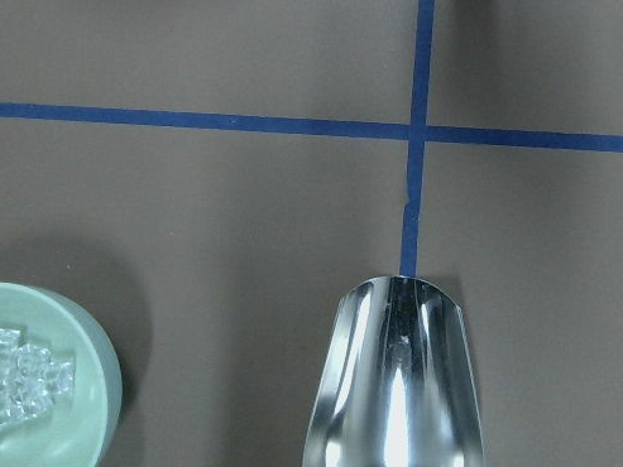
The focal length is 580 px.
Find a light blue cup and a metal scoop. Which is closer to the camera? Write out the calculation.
Light blue cup: at (73, 436), depth ≈ 37.3 cm
Metal scoop: at (397, 398), depth ≈ 32.8 cm
Comparison: 32.8 < 37.3
Closer to the camera: metal scoop
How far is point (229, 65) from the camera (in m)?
0.384
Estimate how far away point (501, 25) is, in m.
0.368
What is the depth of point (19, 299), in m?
0.375
